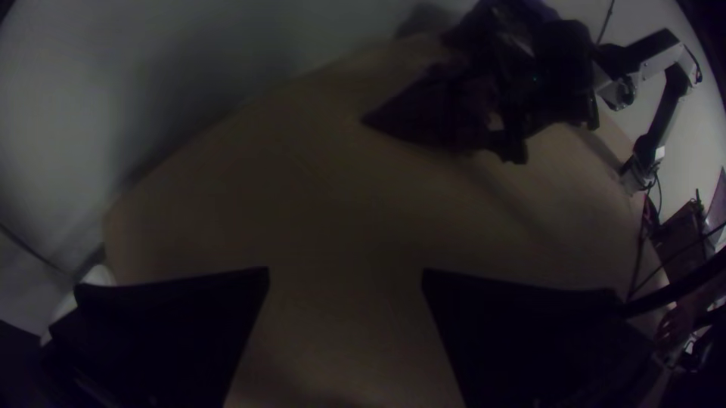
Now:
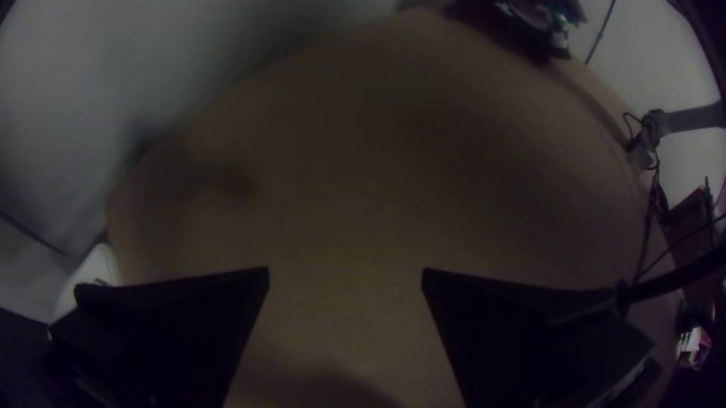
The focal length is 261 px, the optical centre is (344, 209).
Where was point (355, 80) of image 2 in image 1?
[363, 110]
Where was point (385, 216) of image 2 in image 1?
[397, 249]
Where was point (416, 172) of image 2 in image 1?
[425, 205]
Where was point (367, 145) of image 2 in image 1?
[378, 178]
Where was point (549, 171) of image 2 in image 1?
[548, 201]
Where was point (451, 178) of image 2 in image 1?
[459, 211]
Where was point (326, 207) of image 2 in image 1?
[339, 240]
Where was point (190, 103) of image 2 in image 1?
[192, 123]
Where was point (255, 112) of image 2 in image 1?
[262, 139]
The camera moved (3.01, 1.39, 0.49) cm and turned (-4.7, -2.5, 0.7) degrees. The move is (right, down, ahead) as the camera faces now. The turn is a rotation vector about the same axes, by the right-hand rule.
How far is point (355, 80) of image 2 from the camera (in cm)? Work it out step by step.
In image 1: (363, 110)
Lens distortion: too large to triangulate
Estimated depth ≈ 40.7 cm
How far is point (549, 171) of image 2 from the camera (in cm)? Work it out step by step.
In image 1: (548, 201)
Lens distortion: too large to triangulate
Estimated depth ≈ 30.1 cm
